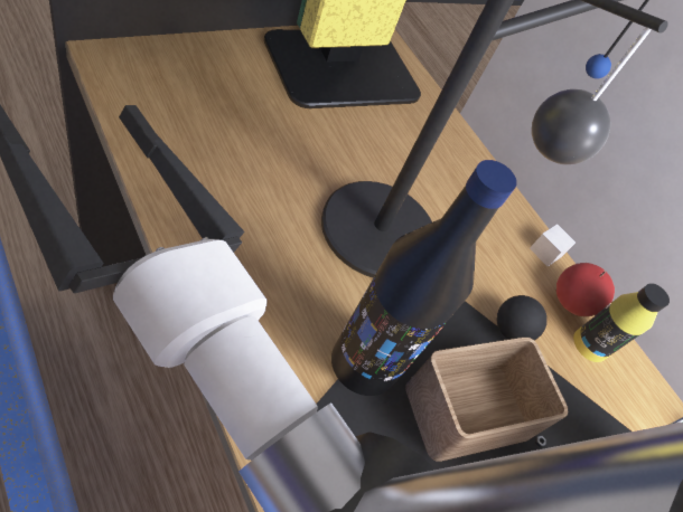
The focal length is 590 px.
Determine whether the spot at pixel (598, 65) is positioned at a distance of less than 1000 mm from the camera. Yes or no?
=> yes
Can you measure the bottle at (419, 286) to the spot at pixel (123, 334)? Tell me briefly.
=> The bottle at (419, 286) and the spot at pixel (123, 334) are 923 mm apart.
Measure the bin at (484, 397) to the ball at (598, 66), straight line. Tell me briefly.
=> The real-world distance between the bin at (484, 397) and the ball at (598, 66) is approximately 374 mm.
